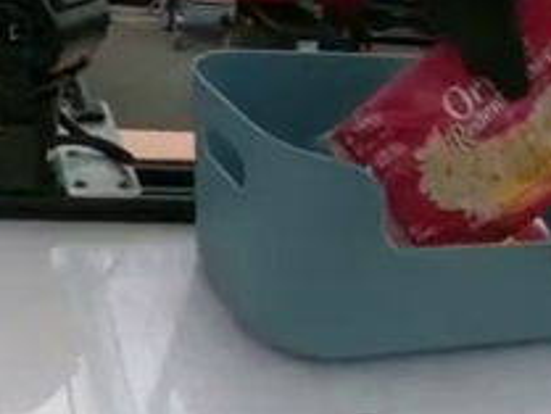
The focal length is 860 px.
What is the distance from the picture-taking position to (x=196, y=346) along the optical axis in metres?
0.440

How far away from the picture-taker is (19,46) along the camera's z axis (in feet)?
1.618

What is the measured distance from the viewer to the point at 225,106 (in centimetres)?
43.1

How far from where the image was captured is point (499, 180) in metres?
0.462

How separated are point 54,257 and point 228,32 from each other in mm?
3066

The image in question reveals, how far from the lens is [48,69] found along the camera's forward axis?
505mm

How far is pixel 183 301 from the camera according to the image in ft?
1.577

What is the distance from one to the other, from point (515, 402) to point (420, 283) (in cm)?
8.4

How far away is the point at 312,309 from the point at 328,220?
0.173ft

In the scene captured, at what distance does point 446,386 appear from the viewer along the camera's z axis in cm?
44.9

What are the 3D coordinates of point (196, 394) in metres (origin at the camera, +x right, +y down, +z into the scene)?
(-0.038, 0.090, 0.401)

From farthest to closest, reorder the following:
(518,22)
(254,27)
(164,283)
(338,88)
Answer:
1. (254,27)
2. (338,88)
3. (164,283)
4. (518,22)

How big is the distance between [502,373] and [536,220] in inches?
3.28

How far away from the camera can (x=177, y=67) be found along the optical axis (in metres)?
3.522

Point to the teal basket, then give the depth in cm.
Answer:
(428, 262), 42.0 cm

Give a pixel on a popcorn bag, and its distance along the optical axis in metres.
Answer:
(523, 112), 0.457 metres

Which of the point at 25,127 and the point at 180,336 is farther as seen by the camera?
the point at 25,127

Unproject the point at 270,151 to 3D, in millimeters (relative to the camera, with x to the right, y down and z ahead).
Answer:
(-4, -25, 400)

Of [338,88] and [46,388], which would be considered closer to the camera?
[46,388]
